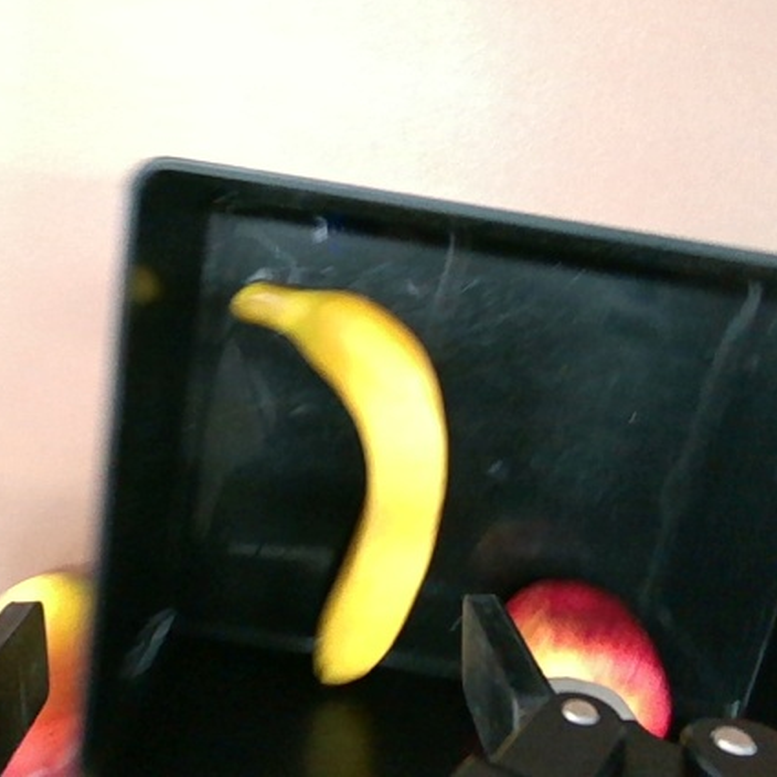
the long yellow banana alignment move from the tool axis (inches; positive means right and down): 1.3, -2.0
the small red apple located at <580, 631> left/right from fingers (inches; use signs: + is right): 5.1
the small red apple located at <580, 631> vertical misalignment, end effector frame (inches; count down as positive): 2.9
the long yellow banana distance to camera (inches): 11.5
